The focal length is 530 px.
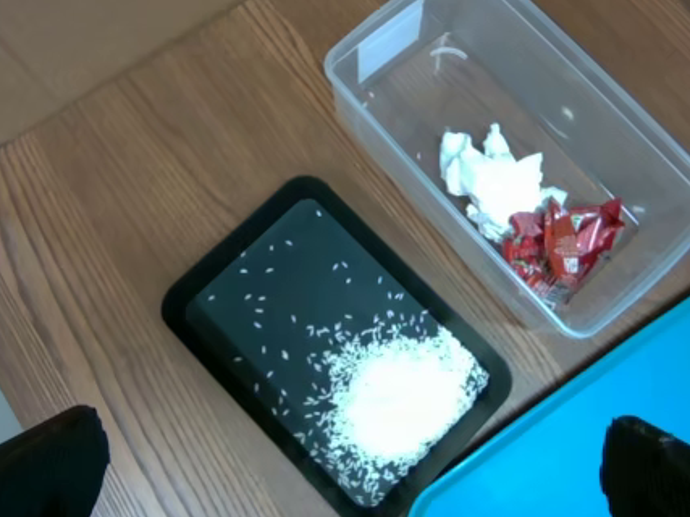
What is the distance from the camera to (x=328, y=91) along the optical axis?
542mm

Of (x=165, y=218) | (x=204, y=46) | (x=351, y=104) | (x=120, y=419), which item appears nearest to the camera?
(x=351, y=104)

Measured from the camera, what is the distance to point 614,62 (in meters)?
0.553

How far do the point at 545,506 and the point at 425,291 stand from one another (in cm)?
21.6

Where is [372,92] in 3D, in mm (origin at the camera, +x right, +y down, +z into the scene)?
(28, -171, 539)

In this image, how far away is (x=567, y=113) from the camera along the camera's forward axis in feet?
1.626

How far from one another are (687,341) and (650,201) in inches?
5.48

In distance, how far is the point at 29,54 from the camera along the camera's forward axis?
1.495 ft

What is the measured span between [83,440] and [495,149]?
0.473m

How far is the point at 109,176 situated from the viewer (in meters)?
0.519

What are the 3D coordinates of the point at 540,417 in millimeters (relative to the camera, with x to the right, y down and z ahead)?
(177, 144, 473)

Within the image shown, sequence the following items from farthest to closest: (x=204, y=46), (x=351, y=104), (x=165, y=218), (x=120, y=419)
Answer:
(x=204, y=46), (x=165, y=218), (x=120, y=419), (x=351, y=104)

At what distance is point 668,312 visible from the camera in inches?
19.18

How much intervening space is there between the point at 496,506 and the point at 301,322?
0.779 feet

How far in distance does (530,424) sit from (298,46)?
44.0 centimetres

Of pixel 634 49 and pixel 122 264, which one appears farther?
pixel 634 49

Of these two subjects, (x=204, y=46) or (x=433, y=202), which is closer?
(x=433, y=202)

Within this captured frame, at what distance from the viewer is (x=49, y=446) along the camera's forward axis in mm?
80

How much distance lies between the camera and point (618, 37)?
1.835 ft

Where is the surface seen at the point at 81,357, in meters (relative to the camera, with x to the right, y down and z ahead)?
(-0.240, 0.091, 0.483)

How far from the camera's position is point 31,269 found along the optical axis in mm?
499

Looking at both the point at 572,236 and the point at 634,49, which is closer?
the point at 572,236

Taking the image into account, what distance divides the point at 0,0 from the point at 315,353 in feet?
1.244
